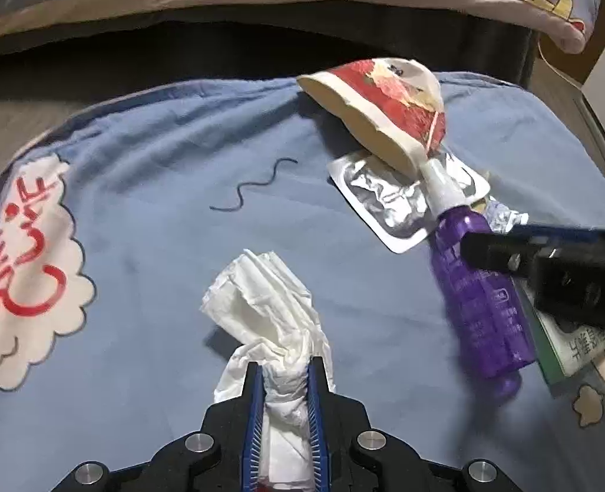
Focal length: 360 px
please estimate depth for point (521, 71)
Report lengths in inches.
about 17.6 in
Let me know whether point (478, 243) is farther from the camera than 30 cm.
no
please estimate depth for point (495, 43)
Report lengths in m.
about 0.421 m
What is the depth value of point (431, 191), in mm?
about 199 mm
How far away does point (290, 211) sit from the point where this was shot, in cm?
about 20.3 cm
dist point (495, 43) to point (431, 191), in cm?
about 41.2 cm
